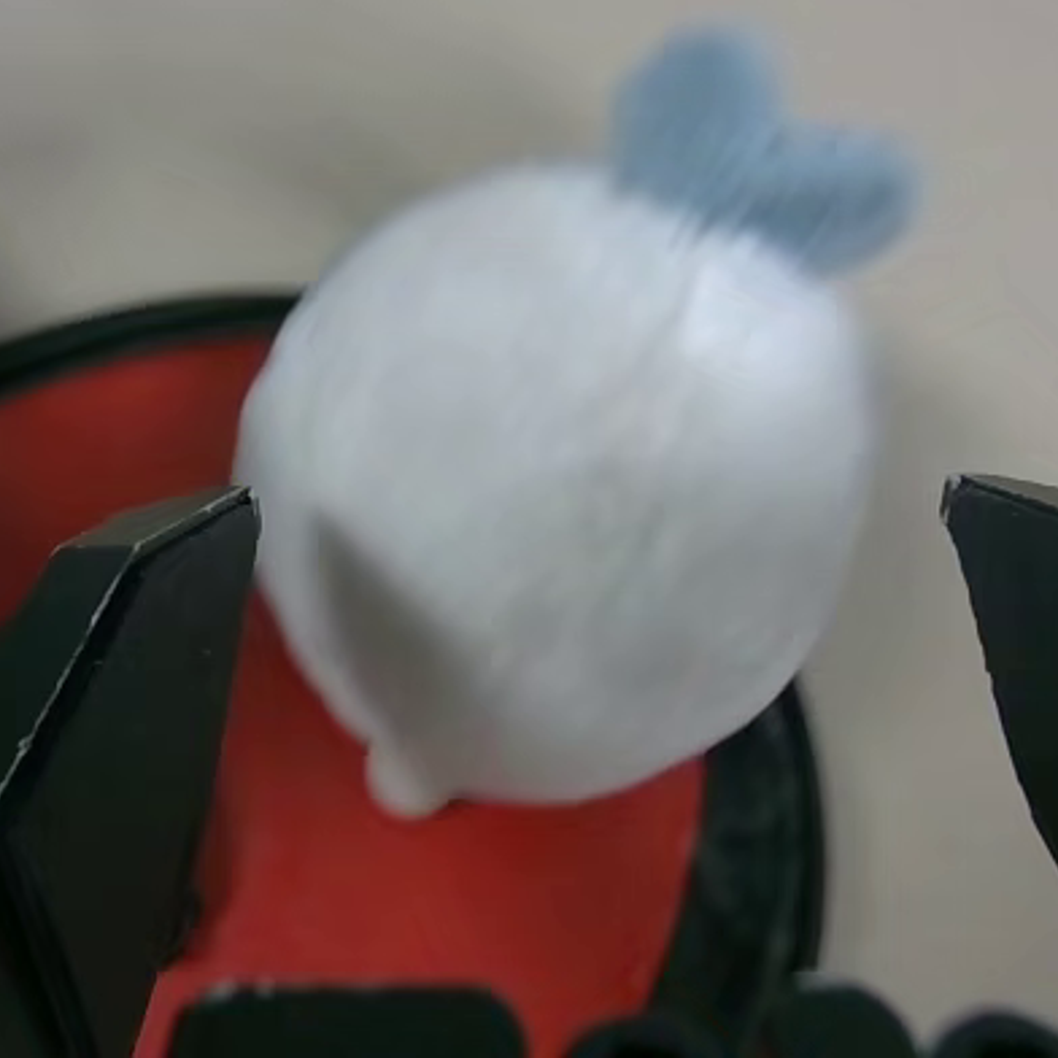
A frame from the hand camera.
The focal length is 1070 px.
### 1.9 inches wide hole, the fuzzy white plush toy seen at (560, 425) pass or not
No

